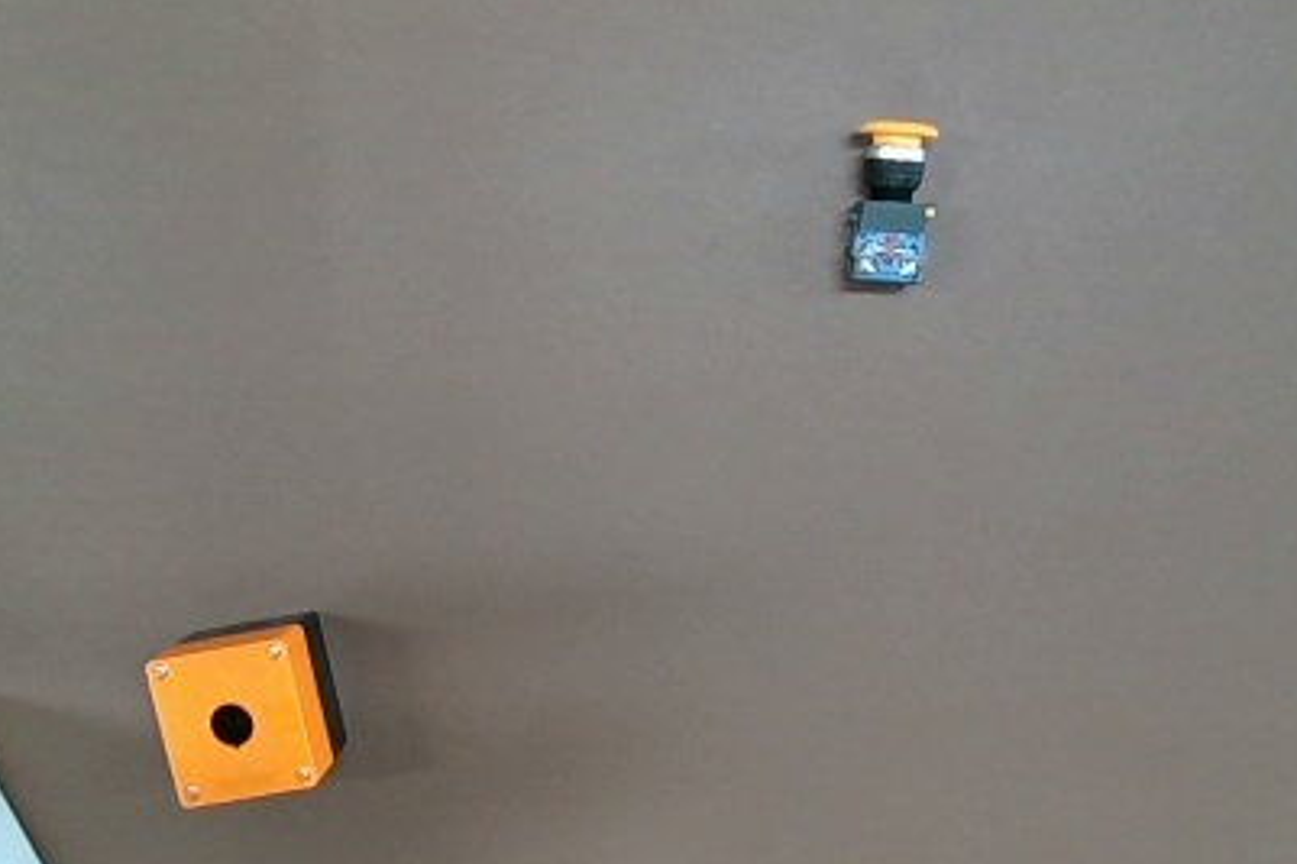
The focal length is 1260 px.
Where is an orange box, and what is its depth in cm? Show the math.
Pixel: (240, 694)
Edge pixels: (229, 630), (265, 794)
Size in the image = √((265 − 229)² + (794 − 630)²) = 168 px
Actual size ≈ 8.4 cm
Distance from the camera = focal length × actual size ÷ size in the image = 1260 × 8.4 ÷ 168 = 63.0 cm
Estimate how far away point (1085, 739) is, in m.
0.682
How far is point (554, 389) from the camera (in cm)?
65.2
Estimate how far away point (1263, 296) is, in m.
0.641
